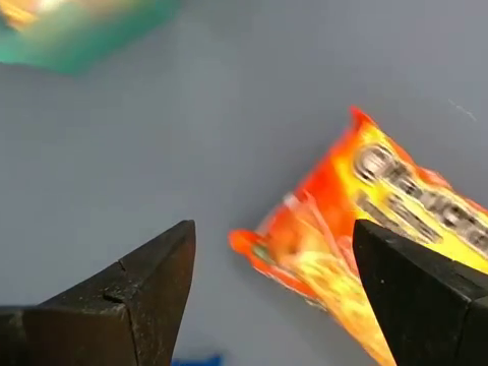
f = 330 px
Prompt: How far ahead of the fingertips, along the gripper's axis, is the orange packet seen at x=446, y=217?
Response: Roughly 6 centimeters

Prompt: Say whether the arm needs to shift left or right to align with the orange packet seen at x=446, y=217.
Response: Right

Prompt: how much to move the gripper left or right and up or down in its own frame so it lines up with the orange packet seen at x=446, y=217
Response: 9 centimeters right, then 2 centimeters down

